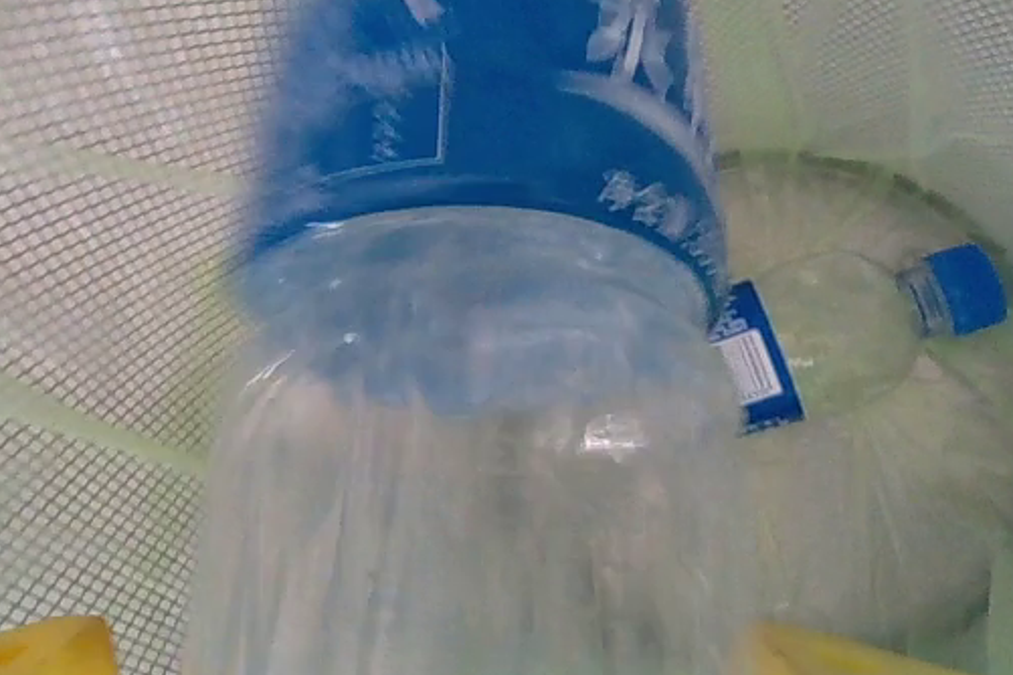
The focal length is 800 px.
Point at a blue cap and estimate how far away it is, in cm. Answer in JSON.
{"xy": [967, 273], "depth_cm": 27.1}
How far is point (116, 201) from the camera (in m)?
0.182
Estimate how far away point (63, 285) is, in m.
0.176
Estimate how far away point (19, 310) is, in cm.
16.8
